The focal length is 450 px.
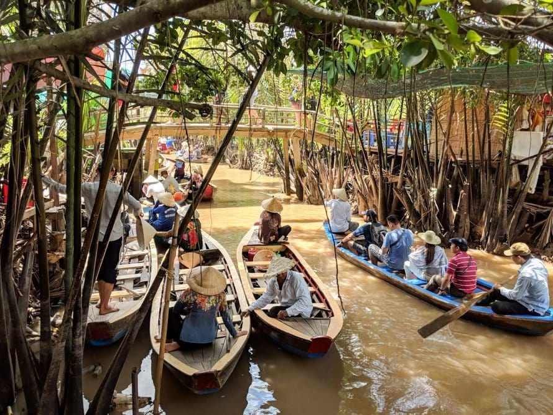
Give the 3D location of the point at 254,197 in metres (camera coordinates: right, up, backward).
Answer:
(-0.81, 0.36, -16.37)

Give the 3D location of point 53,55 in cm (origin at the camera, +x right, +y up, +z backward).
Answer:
(-89, 61, -183)

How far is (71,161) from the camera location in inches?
110

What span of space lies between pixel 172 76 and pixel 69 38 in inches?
97.7

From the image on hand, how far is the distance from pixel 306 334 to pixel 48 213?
3.38m

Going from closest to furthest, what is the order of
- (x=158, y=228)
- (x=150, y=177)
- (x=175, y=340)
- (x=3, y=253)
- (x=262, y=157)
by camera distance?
1. (x=3, y=253)
2. (x=175, y=340)
3. (x=158, y=228)
4. (x=150, y=177)
5. (x=262, y=157)

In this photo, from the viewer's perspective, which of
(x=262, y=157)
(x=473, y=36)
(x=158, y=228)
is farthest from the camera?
(x=262, y=157)

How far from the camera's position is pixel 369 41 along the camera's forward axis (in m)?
1.77

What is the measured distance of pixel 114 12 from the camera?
9.60 feet

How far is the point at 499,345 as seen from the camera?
5.43 metres

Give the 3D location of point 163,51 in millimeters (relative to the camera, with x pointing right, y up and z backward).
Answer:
(-818, 1129, -3285)

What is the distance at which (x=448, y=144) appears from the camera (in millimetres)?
8946

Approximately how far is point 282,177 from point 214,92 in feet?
40.8

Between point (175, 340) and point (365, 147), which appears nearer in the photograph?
point (175, 340)

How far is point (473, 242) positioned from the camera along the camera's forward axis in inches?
361

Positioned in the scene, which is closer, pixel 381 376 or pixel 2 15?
pixel 2 15

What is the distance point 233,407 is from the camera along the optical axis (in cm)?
438

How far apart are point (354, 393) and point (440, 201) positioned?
235 inches

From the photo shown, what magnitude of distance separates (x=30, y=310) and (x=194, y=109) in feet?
13.5

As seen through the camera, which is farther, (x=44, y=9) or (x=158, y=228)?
(x=158, y=228)

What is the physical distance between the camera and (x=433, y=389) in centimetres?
463

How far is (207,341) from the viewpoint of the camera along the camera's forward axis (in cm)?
438

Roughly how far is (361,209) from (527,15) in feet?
35.0
